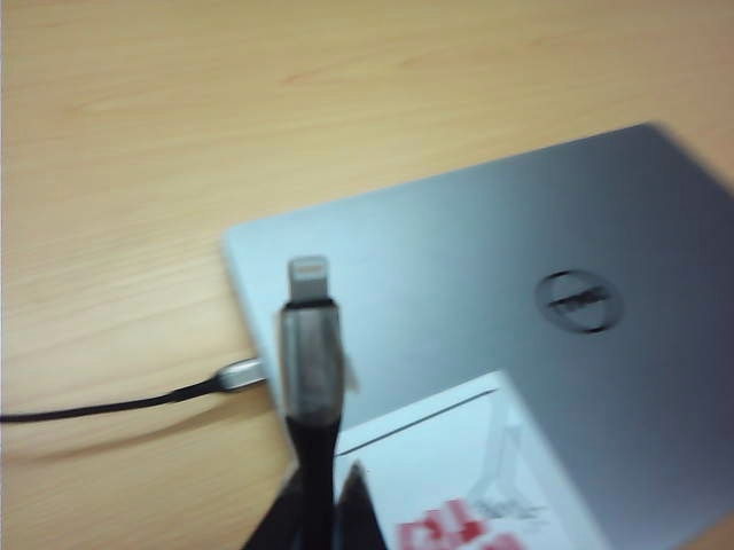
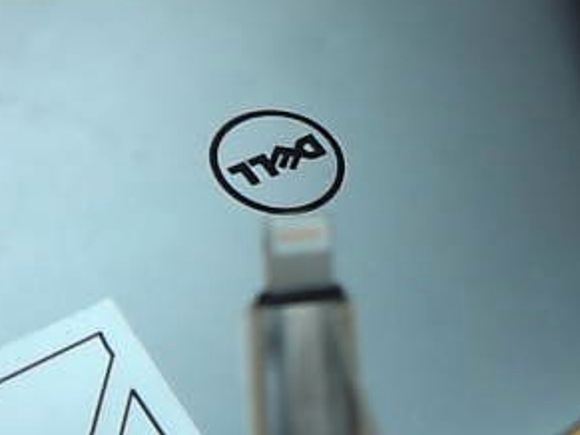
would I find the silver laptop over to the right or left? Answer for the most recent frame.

left

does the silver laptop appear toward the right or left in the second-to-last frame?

right

